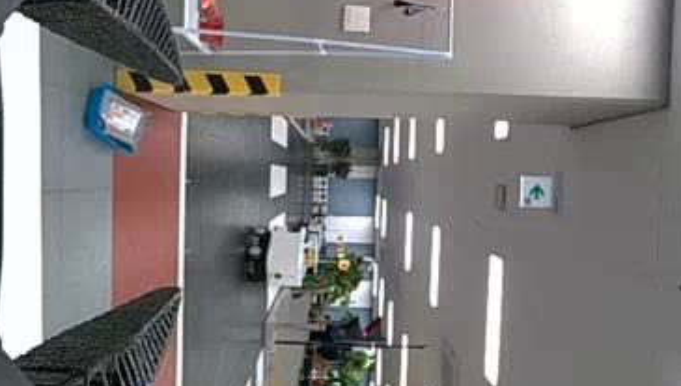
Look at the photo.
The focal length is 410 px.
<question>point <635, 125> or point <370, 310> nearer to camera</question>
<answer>point <635, 125></answer>
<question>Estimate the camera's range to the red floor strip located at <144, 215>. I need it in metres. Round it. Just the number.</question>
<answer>2.3</answer>
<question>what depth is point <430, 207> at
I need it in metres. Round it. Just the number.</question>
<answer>6.8</answer>
